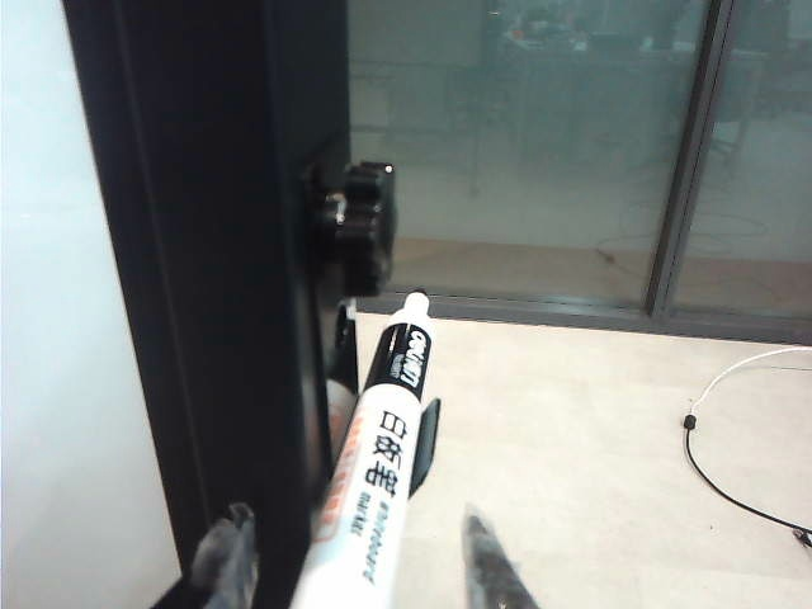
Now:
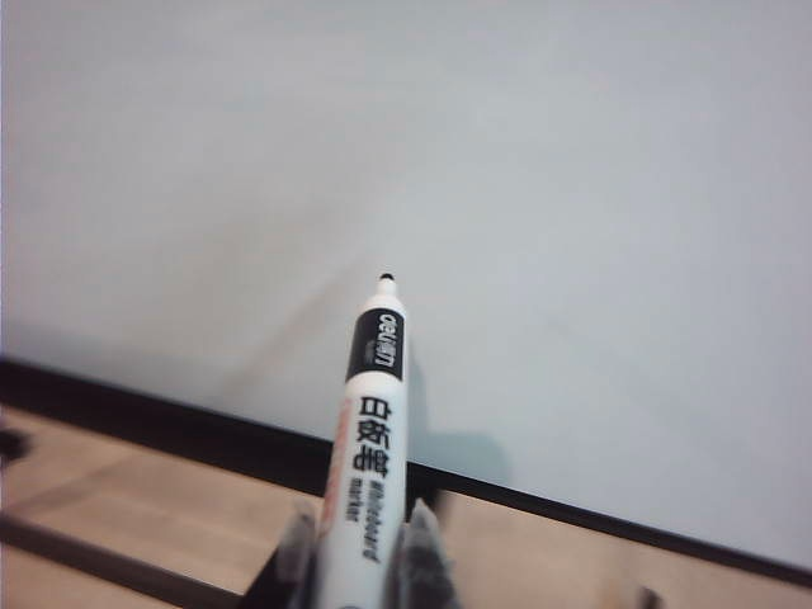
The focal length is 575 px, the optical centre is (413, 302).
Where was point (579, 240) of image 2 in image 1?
out of view
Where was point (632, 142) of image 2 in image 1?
out of view
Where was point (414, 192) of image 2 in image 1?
out of view
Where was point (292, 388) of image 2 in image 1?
out of view
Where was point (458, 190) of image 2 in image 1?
out of view
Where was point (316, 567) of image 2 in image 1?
on the gripper
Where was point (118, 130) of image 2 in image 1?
out of view
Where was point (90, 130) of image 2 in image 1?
out of view
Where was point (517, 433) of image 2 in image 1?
out of view
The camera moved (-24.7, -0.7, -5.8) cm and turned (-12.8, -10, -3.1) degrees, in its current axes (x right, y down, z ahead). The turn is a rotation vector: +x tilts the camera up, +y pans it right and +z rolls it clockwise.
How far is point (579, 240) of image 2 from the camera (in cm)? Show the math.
Match in image 1: out of view, so can't triangulate
Depth ≈ 30.5 cm
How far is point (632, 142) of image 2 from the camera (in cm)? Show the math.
Match in image 1: out of view, so can't triangulate
Depth ≈ 29.7 cm
